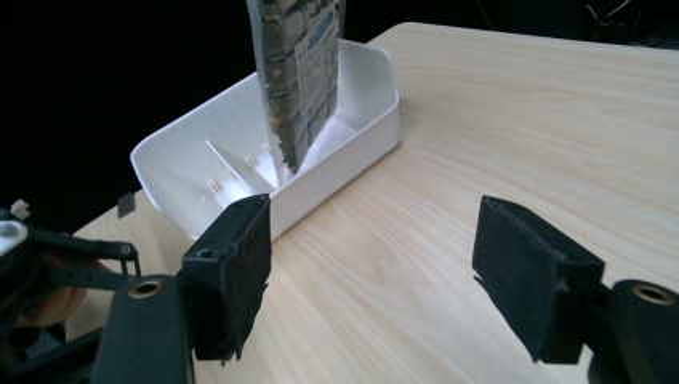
- Which has the larger depth value, the bin at (351,152) or the spot at pixel (638,298)?
- The bin at (351,152)
- Where along the depth axis is the spot at pixel (468,316), counting from the camera (metres)?
- Approximately 0.218m
- At what distance from the camera does the spot at pixel (527,271) appear (metres)?
- Approximately 0.077m
- Report the point-to-point distance between the spot at pixel (351,362) and the bin at (351,152). Measure in metres.
- Approximately 0.168m
- How much distance separates the camera from the spot at pixel (282,338) (metres)?
- Approximately 0.250m
- Next: the spot at pixel (159,290) or the spot at pixel (351,362), which is closer to the camera?
- The spot at pixel (159,290)
- Tell me how far into the scene the spot at pixel (506,176) sits, measured from the camera. Measure in metres.
- Approximately 0.285m
